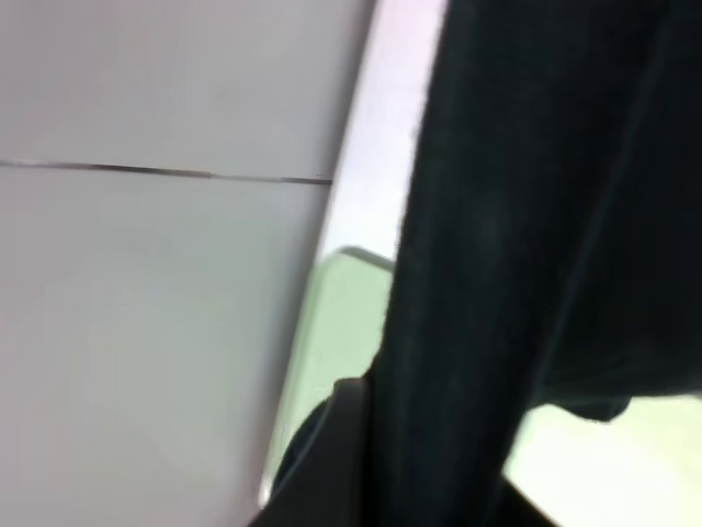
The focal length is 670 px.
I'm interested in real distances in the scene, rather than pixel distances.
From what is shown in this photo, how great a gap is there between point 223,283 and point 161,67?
0.20 metres

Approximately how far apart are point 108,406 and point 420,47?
0.40 meters

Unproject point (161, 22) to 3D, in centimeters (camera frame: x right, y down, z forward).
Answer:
(-13.1, -16.6, 47.0)

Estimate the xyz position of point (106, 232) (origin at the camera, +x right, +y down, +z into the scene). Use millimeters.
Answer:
(-180, -21, 498)

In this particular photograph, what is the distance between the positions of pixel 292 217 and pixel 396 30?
0.19m

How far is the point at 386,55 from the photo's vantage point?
1.937 feet

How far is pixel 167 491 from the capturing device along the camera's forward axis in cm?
63.9

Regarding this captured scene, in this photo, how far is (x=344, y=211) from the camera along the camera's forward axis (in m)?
0.63

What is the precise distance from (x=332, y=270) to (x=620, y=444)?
11.56 inches

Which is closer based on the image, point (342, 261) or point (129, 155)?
point (129, 155)

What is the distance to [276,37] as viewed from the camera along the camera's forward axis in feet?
1.79

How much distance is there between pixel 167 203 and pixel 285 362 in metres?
0.24

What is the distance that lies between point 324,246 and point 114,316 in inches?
8.26

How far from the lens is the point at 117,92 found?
464 mm

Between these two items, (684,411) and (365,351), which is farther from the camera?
(365,351)

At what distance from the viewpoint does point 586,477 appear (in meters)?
0.49

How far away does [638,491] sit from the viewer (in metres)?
0.46

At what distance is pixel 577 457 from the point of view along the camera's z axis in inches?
19.29

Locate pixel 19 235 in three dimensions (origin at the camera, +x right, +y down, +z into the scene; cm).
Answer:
(-22.1, -1.6, 45.0)

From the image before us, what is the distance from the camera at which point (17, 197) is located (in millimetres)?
440
